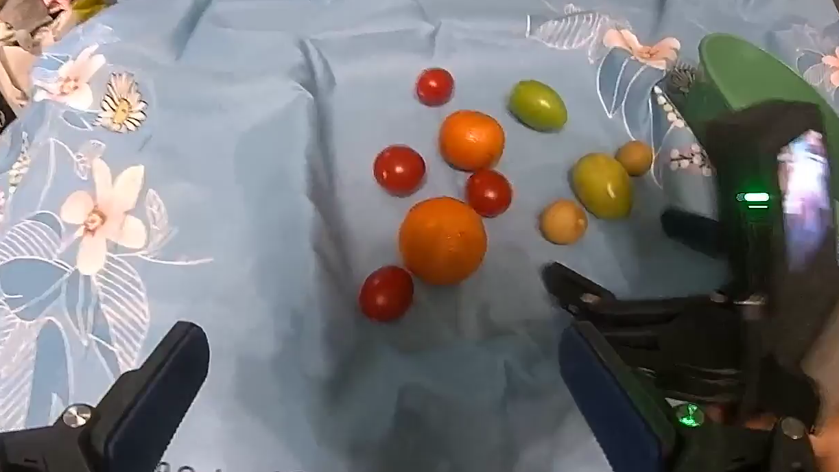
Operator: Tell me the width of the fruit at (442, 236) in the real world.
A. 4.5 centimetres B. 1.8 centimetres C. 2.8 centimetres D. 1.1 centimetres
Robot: A.
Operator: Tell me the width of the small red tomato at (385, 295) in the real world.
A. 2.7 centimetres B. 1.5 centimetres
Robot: A.
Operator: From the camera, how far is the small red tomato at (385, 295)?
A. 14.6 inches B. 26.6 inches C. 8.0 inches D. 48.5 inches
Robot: C.
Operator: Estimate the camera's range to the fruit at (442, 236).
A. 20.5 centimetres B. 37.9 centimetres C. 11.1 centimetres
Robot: A.
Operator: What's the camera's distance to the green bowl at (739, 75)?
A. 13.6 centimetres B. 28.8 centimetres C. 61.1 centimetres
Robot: B.
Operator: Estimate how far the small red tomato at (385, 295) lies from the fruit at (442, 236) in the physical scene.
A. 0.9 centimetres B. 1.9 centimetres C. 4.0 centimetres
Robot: C.
